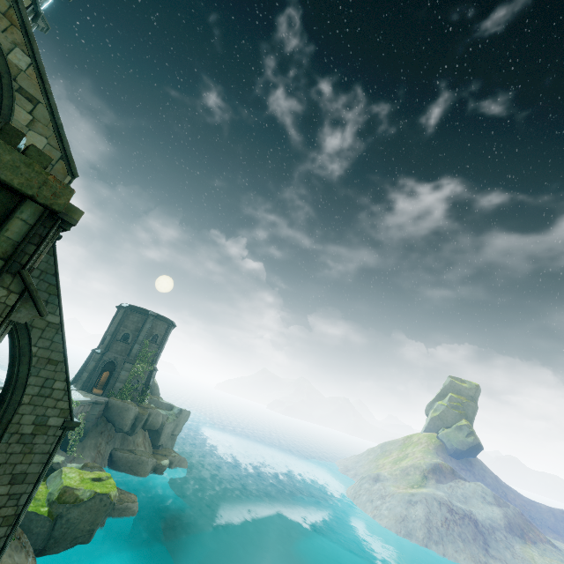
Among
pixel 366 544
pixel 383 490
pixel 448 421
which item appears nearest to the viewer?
pixel 366 544

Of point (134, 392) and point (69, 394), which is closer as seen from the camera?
point (69, 394)

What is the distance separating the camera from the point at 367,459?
62125mm

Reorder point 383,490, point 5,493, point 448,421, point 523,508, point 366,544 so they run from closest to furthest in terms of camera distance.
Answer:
1. point 5,493
2. point 366,544
3. point 383,490
4. point 523,508
5. point 448,421

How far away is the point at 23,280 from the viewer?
20.9 feet

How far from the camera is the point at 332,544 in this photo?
30766mm

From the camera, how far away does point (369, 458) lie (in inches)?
2443

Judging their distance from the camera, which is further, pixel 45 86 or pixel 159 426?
pixel 159 426

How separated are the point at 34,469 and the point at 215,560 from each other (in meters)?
30.5

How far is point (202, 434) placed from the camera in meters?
79.6

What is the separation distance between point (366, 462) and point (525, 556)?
33.7 meters

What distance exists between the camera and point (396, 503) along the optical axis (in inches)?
1391

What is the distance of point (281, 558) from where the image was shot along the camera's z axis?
30.5m

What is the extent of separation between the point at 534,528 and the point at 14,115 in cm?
6008

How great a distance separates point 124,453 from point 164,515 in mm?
8628

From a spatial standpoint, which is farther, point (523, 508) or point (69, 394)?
point (523, 508)

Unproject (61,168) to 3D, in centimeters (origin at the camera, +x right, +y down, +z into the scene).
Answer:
(-799, -410, 1020)

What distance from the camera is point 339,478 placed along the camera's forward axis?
5656 centimetres

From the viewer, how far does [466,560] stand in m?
28.8

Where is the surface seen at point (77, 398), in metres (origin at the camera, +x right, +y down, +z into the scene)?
(-17.20, 9.85, 23.78)

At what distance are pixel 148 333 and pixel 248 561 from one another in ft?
90.5

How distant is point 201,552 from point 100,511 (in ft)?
75.5

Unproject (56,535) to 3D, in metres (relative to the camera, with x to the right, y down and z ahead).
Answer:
(-10.71, 12.05, 13.41)
